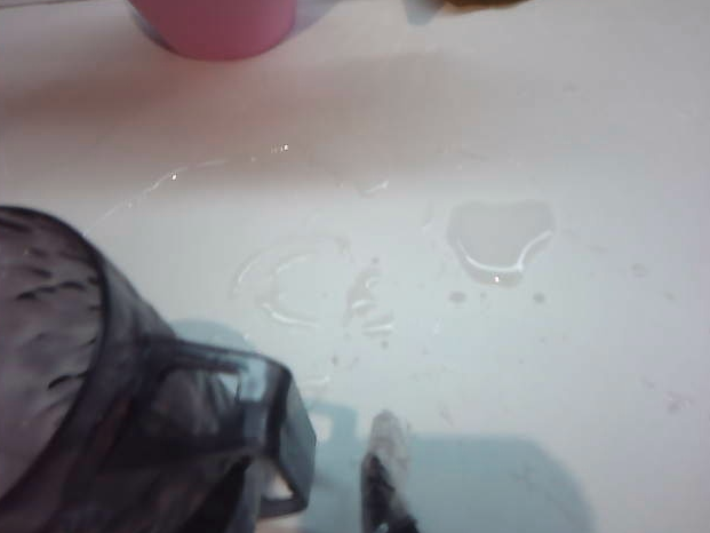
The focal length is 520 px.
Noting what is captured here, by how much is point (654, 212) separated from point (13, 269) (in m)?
0.211

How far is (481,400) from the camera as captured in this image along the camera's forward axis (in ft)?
0.568

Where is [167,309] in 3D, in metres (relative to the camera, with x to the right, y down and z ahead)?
(-0.077, 0.018, 0.214)

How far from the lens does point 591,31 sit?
0.269 m

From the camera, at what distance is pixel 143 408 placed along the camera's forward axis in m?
0.100

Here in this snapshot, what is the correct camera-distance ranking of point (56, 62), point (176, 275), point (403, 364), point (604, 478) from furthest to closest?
point (56, 62) → point (176, 275) → point (403, 364) → point (604, 478)

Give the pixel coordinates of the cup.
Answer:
(66, 367)

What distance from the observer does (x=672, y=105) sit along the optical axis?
231 mm

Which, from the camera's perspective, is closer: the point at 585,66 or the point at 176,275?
the point at 176,275

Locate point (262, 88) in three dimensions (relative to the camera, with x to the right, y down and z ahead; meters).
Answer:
(-0.051, -0.098, 0.286)

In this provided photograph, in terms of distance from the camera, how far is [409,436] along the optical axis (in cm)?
17.1

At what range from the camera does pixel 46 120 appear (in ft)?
0.979

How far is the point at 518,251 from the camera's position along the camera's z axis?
7.98 inches

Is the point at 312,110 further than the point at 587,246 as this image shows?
Yes

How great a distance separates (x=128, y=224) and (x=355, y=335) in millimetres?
125

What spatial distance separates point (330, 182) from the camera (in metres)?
0.239

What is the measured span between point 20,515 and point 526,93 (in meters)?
0.249

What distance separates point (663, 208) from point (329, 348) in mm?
140
